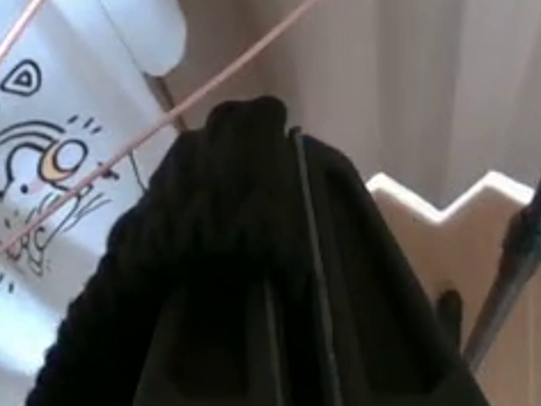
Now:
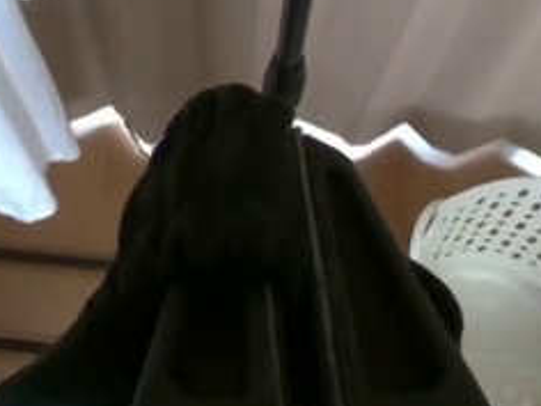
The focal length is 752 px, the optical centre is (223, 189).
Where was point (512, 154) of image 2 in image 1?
out of view
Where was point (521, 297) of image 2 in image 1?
out of view
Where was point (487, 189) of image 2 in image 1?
out of view
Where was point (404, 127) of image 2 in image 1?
out of view
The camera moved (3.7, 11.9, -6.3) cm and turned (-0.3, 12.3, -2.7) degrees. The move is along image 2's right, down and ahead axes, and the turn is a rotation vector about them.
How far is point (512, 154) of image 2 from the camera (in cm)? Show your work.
Same point in image 1: out of view, so can't triangulate
Estimated depth ≈ 141.1 cm
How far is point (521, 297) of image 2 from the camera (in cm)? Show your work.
Same point in image 1: out of view, so can't triangulate
Estimated depth ≈ 132.6 cm
